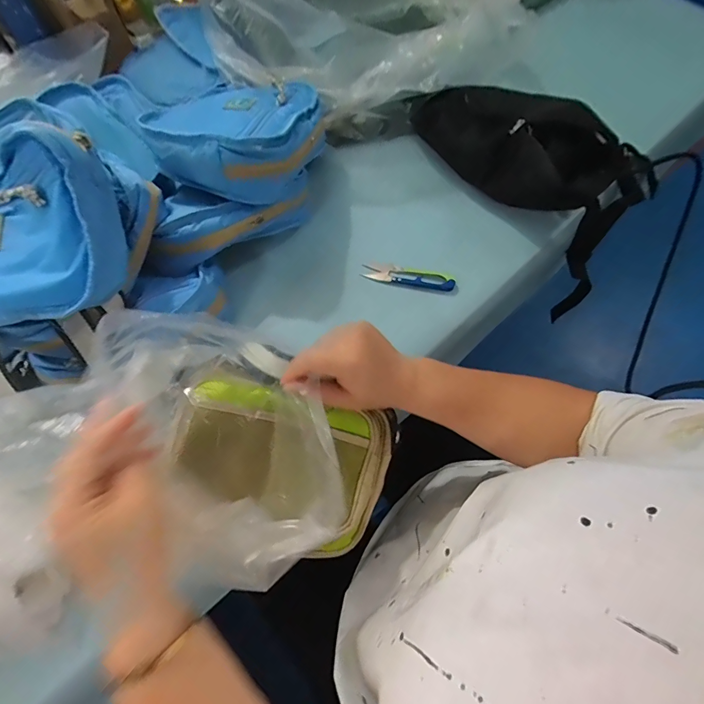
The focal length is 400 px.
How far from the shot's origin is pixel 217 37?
612 mm

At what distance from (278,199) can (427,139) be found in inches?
10.15

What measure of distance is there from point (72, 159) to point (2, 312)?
143 millimetres

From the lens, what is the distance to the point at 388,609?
12.37 inches

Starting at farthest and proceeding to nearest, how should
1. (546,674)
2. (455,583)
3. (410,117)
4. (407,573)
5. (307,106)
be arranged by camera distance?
1. (410,117)
2. (307,106)
3. (407,573)
4. (455,583)
5. (546,674)

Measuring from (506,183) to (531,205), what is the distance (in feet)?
0.15

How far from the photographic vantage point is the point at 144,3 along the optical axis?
0.65 m

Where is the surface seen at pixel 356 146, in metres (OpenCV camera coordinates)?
(0.007, -0.308, 0.597)

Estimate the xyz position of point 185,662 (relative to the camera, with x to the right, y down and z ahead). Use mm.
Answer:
(-105, 196, 251)

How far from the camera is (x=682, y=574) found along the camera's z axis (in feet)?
0.65

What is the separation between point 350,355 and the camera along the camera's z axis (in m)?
0.34

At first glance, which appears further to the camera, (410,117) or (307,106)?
(410,117)

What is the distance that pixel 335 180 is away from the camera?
57.9 centimetres

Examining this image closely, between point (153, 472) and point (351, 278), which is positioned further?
point (351, 278)

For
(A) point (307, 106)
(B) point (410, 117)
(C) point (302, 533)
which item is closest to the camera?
(C) point (302, 533)

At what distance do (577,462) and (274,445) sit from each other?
0.25 meters

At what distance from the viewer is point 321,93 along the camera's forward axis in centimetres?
56.1

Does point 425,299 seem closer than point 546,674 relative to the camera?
No

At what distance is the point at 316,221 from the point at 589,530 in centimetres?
48.3

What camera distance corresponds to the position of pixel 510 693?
0.19 metres

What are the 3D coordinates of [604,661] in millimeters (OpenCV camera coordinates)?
(118, 145, 186)

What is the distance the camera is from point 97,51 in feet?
1.83

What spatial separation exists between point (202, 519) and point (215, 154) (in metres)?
0.36
